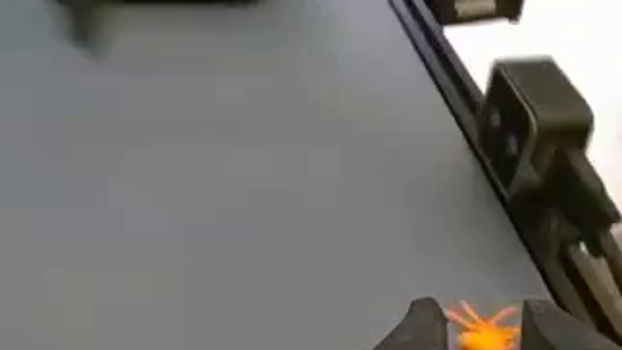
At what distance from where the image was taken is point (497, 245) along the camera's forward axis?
0.25 m

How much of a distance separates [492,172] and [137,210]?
154 mm

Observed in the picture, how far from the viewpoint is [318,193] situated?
279mm

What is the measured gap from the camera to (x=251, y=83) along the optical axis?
1.122 feet

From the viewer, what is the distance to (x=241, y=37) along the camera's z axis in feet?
1.23

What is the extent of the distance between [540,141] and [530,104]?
0.048ft

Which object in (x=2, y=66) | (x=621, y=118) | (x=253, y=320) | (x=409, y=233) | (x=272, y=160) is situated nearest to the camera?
(x=253, y=320)

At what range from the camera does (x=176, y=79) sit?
0.35 metres

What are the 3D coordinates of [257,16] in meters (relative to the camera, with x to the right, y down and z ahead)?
(-0.031, -0.095, 0.393)

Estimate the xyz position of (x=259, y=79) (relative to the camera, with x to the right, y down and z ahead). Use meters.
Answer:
(-0.026, -0.050, 0.345)

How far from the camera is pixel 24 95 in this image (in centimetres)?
34.5

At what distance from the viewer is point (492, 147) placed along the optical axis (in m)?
0.26

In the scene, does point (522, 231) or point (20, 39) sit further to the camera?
point (20, 39)

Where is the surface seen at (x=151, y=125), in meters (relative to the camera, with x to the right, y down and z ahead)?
(-0.076, -0.023, 0.321)

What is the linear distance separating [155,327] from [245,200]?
6.9cm

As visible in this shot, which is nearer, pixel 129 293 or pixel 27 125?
pixel 129 293

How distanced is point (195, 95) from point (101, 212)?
0.09 m

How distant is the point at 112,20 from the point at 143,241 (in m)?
0.18

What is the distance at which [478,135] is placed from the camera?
0.28 m

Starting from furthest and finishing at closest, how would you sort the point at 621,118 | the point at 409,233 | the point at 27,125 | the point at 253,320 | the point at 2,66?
1. the point at 621,118
2. the point at 2,66
3. the point at 27,125
4. the point at 409,233
5. the point at 253,320

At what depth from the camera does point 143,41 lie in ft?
1.24

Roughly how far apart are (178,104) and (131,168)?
0.158 feet

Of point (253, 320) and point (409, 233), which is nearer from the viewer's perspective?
point (253, 320)
